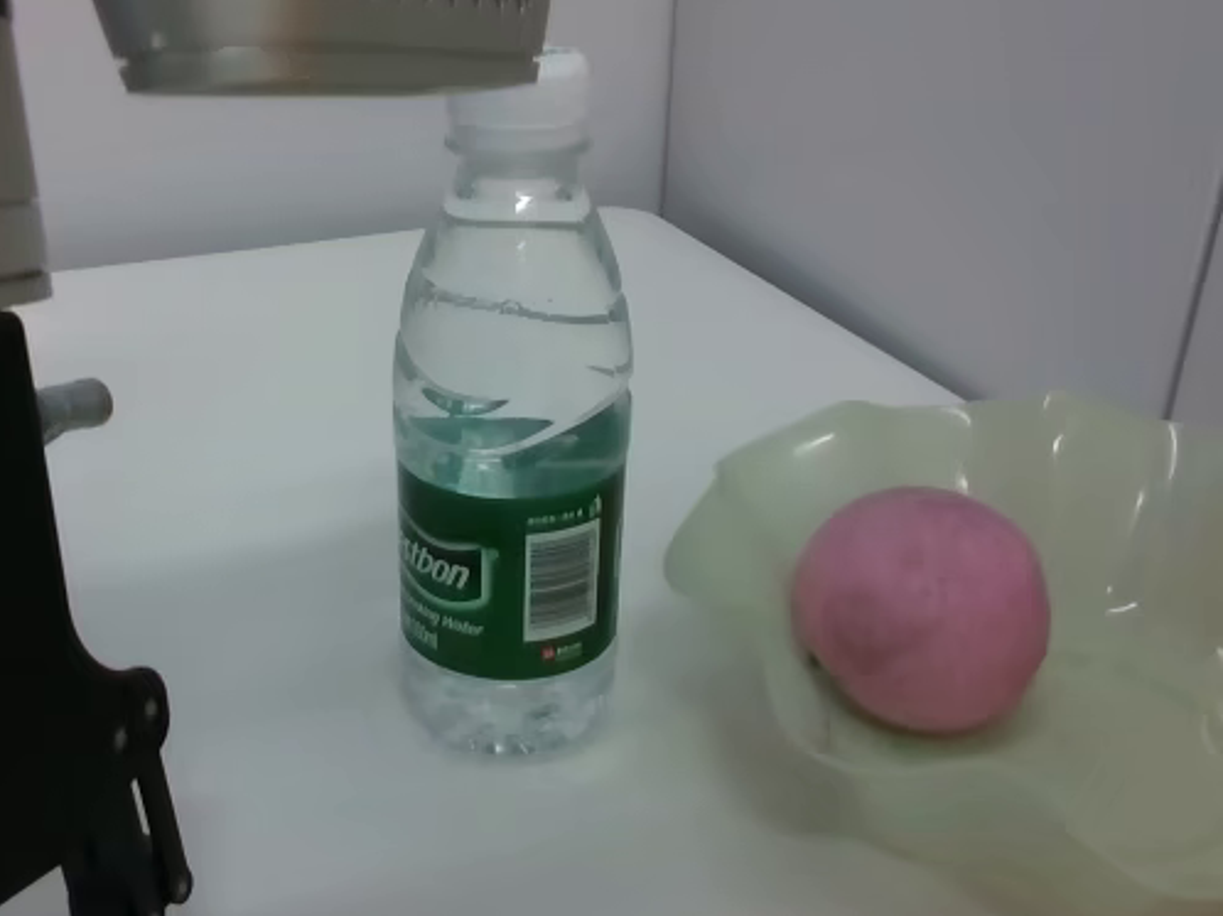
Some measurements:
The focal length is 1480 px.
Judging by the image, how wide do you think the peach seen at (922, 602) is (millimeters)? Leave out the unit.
64

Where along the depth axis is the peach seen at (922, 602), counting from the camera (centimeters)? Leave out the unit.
37.8

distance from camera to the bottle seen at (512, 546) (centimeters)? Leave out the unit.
36.1

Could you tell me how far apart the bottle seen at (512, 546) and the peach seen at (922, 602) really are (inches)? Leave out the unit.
4.2

